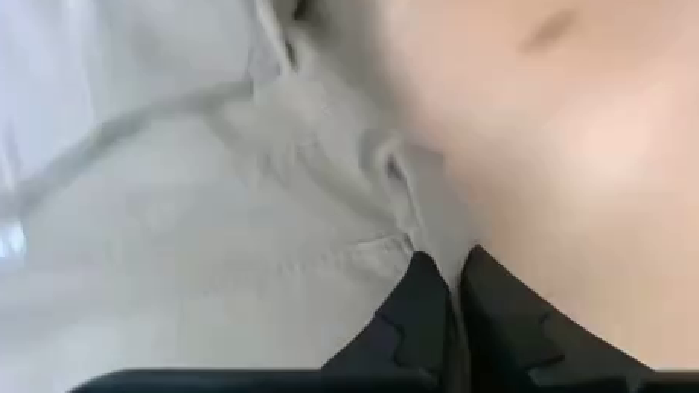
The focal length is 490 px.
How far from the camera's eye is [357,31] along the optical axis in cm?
18.2

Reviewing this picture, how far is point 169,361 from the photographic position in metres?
0.21

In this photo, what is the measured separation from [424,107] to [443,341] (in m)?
0.12

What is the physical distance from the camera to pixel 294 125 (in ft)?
0.61

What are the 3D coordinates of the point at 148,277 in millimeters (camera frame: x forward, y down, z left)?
(210, 33, 81)

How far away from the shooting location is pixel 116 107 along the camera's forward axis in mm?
204

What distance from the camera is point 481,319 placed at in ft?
0.23

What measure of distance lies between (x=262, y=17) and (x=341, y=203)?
2.92 inches

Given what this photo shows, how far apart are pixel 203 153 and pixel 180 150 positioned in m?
0.01

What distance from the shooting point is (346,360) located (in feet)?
0.20

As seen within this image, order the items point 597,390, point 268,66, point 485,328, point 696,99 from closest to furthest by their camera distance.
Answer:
1. point 597,390
2. point 485,328
3. point 696,99
4. point 268,66

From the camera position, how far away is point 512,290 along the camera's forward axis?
0.08 m

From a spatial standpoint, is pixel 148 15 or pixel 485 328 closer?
pixel 485 328

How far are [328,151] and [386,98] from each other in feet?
0.09

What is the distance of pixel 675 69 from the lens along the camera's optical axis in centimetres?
14.9

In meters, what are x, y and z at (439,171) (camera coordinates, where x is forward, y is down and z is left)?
(0.171, -0.009, -0.032)

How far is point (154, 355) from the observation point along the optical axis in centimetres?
21.0

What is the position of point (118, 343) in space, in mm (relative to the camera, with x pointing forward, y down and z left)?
(216, 61, 96)

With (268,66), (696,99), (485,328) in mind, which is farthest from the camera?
(268,66)

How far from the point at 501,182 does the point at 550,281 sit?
0.04m

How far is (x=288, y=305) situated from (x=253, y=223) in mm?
34

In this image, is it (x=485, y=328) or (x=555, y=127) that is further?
(x=555, y=127)
